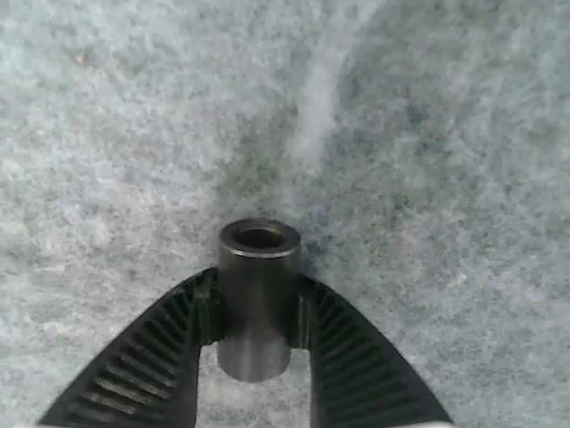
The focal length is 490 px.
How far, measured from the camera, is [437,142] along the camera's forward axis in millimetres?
113

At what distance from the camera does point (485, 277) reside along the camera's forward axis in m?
0.126

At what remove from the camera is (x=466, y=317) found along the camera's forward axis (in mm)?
131

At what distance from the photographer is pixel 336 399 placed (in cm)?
8.8

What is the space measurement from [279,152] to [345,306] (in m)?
0.039

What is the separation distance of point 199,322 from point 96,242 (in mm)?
36

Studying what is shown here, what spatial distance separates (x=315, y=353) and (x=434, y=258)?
0.043 metres

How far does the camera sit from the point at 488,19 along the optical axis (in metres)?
0.103

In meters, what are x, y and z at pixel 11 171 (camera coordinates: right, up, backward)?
(-0.066, 0.010, -0.117)

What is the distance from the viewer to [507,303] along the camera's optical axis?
12.9 centimetres

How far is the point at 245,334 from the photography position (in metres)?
0.114

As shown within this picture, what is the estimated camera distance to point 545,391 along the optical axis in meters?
0.140

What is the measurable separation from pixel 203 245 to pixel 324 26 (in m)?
0.060

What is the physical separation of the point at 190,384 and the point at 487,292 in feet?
0.259

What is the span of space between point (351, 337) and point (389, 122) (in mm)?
48

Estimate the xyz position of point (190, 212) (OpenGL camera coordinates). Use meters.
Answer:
(-0.023, 0.000, -0.120)

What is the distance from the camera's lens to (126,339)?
3.90 inches

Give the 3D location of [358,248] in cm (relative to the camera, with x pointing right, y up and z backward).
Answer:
(1.9, -0.9, -12.4)
